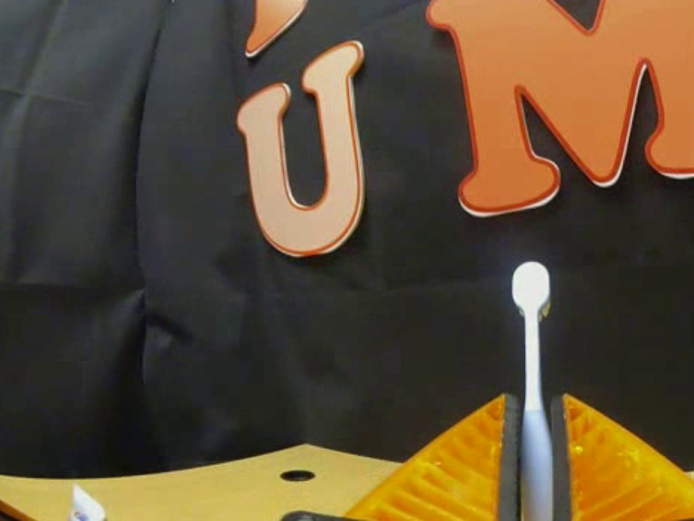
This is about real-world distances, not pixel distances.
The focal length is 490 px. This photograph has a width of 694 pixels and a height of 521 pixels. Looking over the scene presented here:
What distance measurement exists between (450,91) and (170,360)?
2.558ft

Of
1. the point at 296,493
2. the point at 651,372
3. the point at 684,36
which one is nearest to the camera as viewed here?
the point at 684,36

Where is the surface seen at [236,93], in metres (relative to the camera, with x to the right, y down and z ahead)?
(-0.227, -0.329, 0.826)

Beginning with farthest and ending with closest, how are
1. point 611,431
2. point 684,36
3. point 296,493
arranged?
point 296,493 > point 684,36 > point 611,431

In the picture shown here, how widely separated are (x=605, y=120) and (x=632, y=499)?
0.425 meters

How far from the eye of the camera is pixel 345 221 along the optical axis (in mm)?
656

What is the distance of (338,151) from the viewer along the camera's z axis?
64.8 cm

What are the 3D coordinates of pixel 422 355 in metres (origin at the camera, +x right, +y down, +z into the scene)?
(0.092, 0.142, 0.610)

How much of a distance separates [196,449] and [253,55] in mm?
861

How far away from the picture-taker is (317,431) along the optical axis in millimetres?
811

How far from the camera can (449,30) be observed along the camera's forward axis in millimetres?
493

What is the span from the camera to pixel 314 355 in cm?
76.2

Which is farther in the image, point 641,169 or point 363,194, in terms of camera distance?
point 363,194

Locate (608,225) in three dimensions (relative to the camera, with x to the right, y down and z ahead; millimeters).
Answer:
(253, -35, 412)

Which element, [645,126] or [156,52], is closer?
[645,126]

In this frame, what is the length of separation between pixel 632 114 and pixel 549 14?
15.7cm

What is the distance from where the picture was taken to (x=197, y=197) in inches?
34.63

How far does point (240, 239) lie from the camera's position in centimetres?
84.6

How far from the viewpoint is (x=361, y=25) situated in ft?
1.956

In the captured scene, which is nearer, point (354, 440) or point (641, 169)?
point (641, 169)

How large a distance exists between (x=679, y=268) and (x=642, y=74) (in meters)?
0.221

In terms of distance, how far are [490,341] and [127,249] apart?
782 millimetres

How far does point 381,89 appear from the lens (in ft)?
1.914
